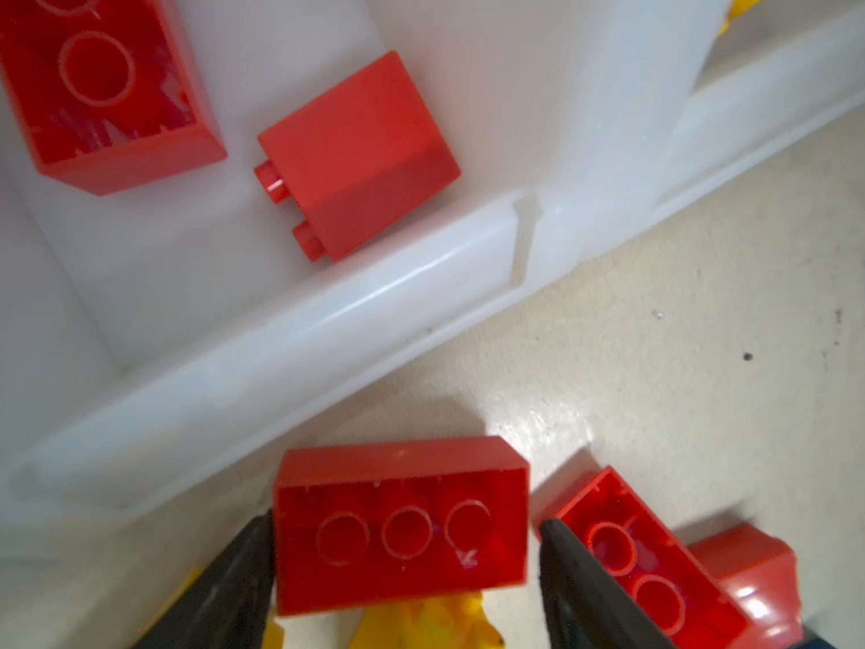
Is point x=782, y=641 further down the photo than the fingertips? yes
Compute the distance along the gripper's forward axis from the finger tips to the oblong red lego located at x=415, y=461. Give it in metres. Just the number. 0.014
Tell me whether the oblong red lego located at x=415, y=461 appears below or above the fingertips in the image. above
